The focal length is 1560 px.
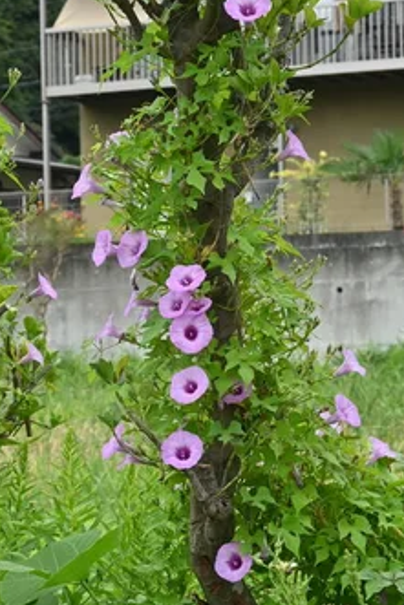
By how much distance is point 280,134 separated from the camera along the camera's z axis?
225cm

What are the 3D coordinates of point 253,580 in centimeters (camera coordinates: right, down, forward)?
(8, 45, 250)

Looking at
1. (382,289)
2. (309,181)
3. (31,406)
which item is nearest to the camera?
(31,406)

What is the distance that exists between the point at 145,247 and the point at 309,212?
1372 centimetres

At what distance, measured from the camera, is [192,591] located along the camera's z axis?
8.55 ft

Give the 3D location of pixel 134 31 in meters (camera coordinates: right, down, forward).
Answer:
(-0.10, -0.38, 2.22)

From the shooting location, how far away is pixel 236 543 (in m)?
2.20

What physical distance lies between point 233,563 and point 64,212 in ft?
45.2

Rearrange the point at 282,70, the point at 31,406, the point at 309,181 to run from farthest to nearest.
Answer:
the point at 309,181, the point at 31,406, the point at 282,70

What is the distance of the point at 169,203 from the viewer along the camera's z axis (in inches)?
86.6

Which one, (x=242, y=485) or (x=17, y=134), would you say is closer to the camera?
(x=242, y=485)

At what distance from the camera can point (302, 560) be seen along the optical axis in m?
2.39

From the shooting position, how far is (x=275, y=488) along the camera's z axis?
2.28 meters

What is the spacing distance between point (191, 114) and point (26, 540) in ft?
3.10

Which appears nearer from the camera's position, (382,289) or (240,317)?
(240,317)

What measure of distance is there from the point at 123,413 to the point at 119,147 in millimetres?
390

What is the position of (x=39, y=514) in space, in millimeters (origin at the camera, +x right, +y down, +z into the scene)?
(-313, 408, 2992)

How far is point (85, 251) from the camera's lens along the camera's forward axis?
47.3ft

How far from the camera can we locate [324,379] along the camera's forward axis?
237cm

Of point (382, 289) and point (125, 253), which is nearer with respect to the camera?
point (125, 253)

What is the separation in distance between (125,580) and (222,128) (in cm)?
78

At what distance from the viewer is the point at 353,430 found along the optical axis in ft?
8.57

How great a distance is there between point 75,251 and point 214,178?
12.3 metres
